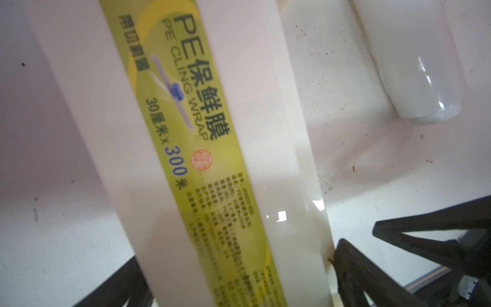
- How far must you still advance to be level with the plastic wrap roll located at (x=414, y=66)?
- Roughly 117 millimetres.
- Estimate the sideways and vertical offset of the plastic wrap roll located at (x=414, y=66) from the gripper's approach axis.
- Right 161 millimetres, up 82 millimetres.
